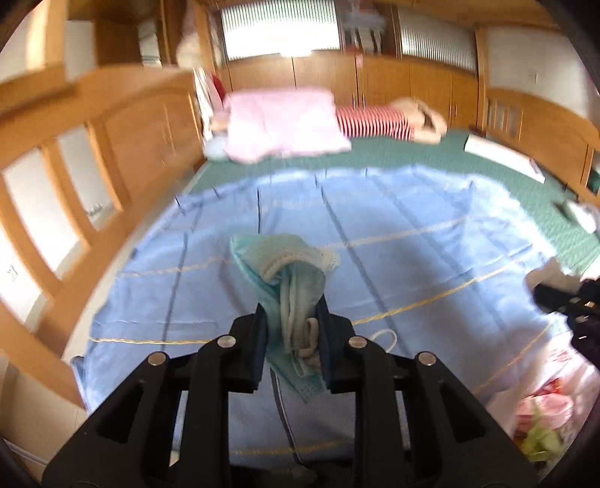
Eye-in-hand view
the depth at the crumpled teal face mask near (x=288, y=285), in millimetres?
97 millimetres
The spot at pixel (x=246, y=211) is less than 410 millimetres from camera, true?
no
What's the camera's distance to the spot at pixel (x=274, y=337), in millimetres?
101 millimetres
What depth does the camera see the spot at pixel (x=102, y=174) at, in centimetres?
36.7 centimetres
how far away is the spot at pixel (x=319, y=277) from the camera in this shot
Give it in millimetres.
99 millimetres
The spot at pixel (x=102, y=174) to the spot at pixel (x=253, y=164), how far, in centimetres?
54.9 centimetres
